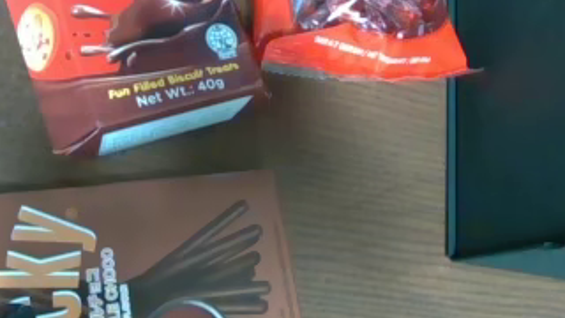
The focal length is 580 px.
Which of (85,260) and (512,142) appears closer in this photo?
(85,260)

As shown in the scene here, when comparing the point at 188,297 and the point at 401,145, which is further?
the point at 401,145

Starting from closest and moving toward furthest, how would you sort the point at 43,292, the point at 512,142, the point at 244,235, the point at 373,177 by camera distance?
the point at 43,292, the point at 244,235, the point at 512,142, the point at 373,177

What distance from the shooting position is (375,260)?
247mm

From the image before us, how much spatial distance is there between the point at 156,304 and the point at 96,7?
9.8 cm

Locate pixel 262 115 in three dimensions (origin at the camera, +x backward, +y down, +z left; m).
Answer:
(-0.244, -0.019, 0.008)

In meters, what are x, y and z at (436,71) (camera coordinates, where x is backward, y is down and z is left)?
(-0.255, -0.039, -0.070)

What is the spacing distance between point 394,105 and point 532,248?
9.2 centimetres

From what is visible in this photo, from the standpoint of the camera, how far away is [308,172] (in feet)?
0.804

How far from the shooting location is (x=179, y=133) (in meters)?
0.229

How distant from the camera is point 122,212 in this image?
0.623 feet

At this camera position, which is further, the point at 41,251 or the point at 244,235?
the point at 244,235

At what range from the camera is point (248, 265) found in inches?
7.92

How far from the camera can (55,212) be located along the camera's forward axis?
0.183 meters

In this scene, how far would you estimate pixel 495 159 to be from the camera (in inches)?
9.61

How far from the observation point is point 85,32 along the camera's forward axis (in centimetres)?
18.3

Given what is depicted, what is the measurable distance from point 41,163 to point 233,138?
2.88 inches

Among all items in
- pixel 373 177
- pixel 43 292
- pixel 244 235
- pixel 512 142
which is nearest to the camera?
pixel 43 292

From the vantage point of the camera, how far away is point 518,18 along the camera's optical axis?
24.8 cm

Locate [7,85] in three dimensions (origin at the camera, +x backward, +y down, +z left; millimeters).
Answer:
(-210, -27, 99)

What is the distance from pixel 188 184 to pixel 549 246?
13.2 cm

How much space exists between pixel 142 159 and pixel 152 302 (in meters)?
0.058
